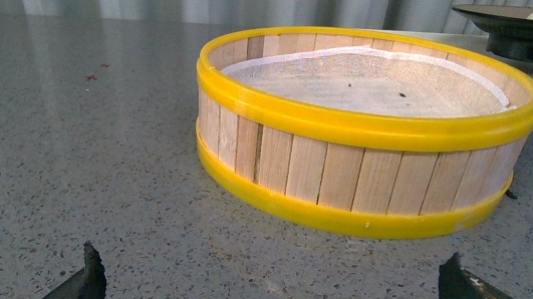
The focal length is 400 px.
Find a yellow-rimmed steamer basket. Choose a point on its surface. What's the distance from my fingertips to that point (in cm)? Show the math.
Where the fingertips would meet: pixel (267, 277), depth ~ 10.2 cm
Yellow-rimmed steamer basket: pixel (360, 174), depth ~ 19.8 cm
Forward = object depth - fingertip depth = 19.8 - 10.2 = 9.6 cm
Right of the fingertips ~ 5.5 cm
Down from the fingertips ~ -3.1 cm
Distance = sqrt(forward**2 + right**2 + down**2) = sqrt(9.6**2 + 5.5**2 + (-3.1)**2) = 11.5 cm
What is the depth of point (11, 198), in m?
0.235
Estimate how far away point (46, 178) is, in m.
0.255
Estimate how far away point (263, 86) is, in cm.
33.6
